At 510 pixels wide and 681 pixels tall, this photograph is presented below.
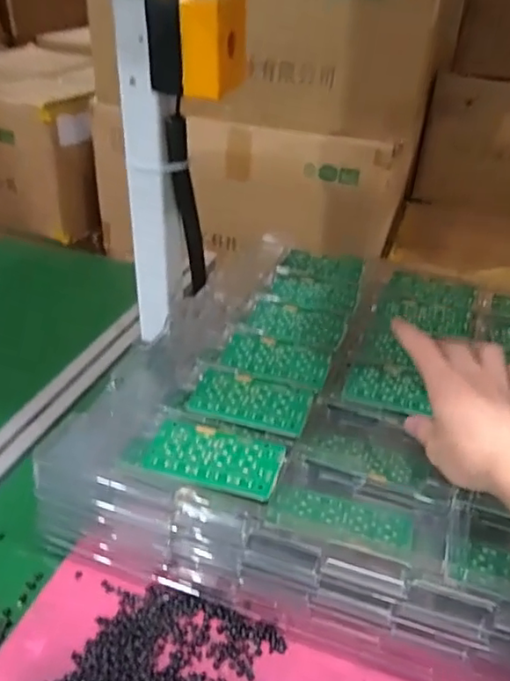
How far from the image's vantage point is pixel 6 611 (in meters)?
0.413

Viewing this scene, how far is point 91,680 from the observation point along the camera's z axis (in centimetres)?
36.0

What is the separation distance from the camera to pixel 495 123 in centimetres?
136.2

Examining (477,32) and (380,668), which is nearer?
(380,668)

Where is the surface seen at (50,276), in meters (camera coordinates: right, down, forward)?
(-0.392, -0.122, 1.152)

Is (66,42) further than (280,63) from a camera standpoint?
Yes

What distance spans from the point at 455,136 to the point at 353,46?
581 mm

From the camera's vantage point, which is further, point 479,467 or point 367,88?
point 367,88

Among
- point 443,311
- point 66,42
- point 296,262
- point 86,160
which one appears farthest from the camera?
point 66,42

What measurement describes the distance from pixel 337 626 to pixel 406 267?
2.989 feet

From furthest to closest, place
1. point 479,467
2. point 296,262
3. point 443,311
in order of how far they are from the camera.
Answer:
point 296,262, point 443,311, point 479,467

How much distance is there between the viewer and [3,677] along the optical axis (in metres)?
0.367

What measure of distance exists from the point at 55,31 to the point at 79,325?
1.016 meters

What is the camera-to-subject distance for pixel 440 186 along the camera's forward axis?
1.453 m

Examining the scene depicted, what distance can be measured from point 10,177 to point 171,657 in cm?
102.2

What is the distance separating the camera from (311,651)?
38.6 cm

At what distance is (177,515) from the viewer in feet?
1.260

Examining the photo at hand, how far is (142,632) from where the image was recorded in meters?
0.391

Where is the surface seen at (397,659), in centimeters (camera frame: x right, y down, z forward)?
(9.2, 20.7, 37.9)

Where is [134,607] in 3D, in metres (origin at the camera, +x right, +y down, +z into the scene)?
(-0.084, 0.186, 0.408)

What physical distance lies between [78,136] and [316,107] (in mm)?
455

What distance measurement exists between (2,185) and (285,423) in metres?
0.957

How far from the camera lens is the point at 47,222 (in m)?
1.176
